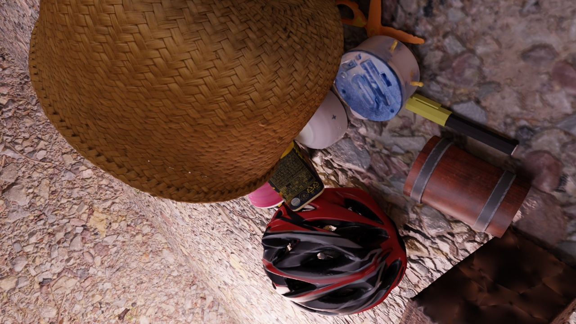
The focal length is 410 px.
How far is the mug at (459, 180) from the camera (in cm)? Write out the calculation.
Edges: (414, 160), (516, 213)
Physical size ≈ 13.4 cm
Apparent size = √((516 − 414)² + (213 − 160)²) = 115 px
Depth = focal length × physical size / apparent size = 410 × 13.4 / 115 = 47.8 cm
